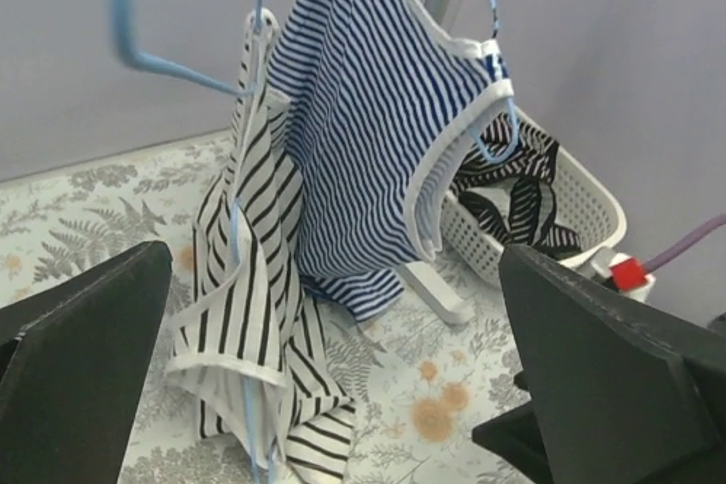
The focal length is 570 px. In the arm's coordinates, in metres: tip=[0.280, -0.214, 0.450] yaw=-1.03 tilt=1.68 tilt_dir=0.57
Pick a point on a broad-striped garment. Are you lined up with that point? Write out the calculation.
Broad-striped garment: at (384, 89)
Spot straight below the gripper: below the image
Error right in the image ≈ 0.073 m
Error up in the image ≈ 0.306 m
Image right, in the arm's axes = (cos(yaw), sin(yaw)) = (cos(-1.03), sin(-1.03)) = (0.515, -0.857)
Image up, in the arm's axes = (-sin(yaw), cos(yaw)) = (0.857, 0.515)
Move = error right × image right + error up × image up = 0.073 × (0.515, -0.857) + 0.306 × (0.857, 0.515) = (0.300, 0.095) m
Target = tip + move = (0.280, -0.214) + (0.300, 0.095) = (0.580, -0.119) m
Distance to move = √(0.300² + 0.095²) = 0.315 m
Lined up (within 0.02 m)? 0.315 ≥ 0.02, so no
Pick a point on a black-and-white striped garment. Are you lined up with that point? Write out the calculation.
Black-and-white striped garment: at (252, 332)
Spot straight below the gripper: below the image
Error right in the image ≈ 0.001 m
Error up in the image ≈ 0.146 m
Image right, in the arm's axes = (cos(yaw), sin(yaw)) = (cos(-1.03), sin(-1.03)) = (0.515, -0.857)
Image up, in the arm's axes = (-sin(yaw), cos(yaw)) = (0.857, 0.515)
Move = error right × image right + error up × image up = 0.001 × (0.515, -0.857) + 0.146 × (0.857, 0.515) = (0.126, 0.074) m
Target = tip + move = (0.280, -0.214) + (0.126, 0.074) = (0.406, -0.140) m
Distance to move = √(0.126² + 0.074²) = 0.146 m
Lined up (within 0.02 m)? 0.146 ≥ 0.02, so no
